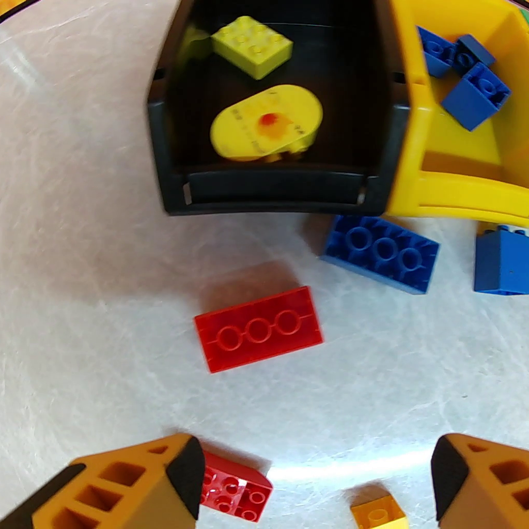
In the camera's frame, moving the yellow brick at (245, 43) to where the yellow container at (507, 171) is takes 19 cm to the right, 8 cm down and 3 cm forward.
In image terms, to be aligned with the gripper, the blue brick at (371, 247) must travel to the left.
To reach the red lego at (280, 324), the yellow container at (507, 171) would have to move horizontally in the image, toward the left.
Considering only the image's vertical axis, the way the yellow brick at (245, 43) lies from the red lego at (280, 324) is up.
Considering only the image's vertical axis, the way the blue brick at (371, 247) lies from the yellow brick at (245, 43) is down.
